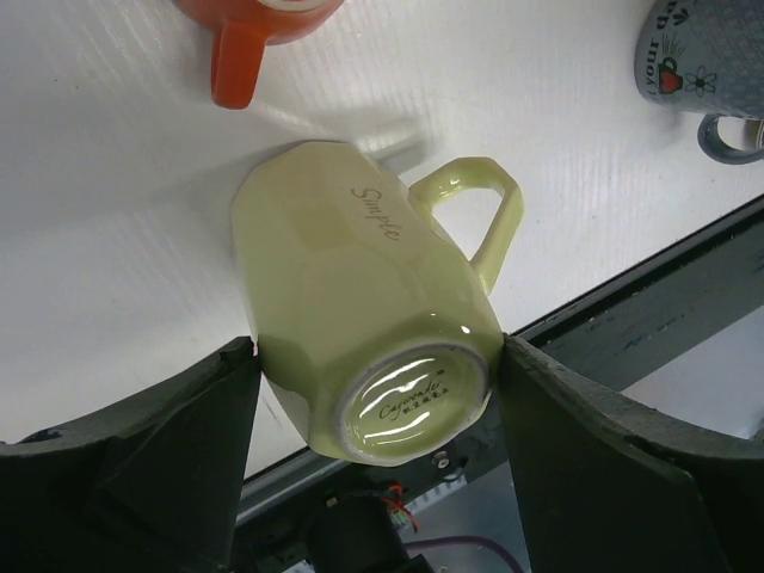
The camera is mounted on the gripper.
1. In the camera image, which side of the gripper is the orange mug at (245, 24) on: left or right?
Left
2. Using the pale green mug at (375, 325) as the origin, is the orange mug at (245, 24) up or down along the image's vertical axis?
Up
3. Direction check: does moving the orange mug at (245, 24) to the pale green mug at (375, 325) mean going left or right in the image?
Right
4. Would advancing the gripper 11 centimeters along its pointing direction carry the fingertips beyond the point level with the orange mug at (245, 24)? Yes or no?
Yes
